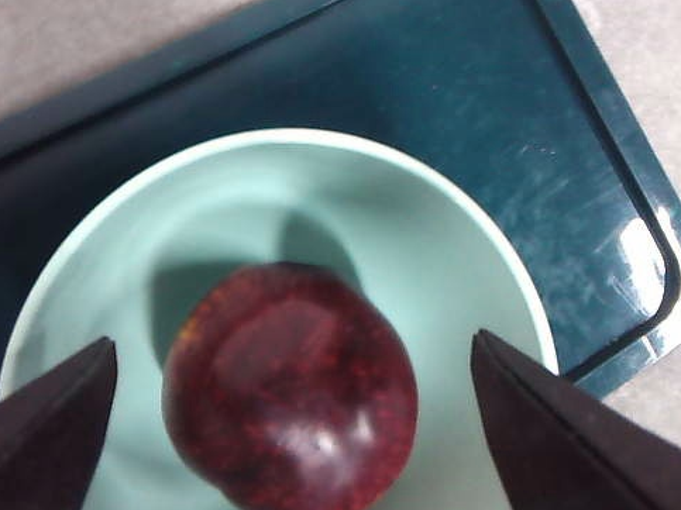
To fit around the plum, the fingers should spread 61 millimeters.
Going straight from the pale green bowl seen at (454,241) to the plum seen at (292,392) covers 57 millimeters.
